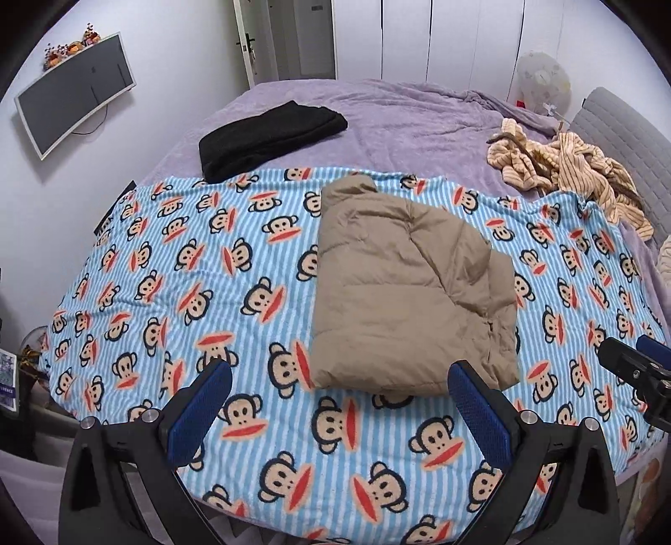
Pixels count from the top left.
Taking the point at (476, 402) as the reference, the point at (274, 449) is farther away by 8.4 in.
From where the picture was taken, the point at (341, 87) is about 40.9 in away.
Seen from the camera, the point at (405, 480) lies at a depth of 10.4 in.
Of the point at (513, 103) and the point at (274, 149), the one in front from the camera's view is the point at (274, 149).
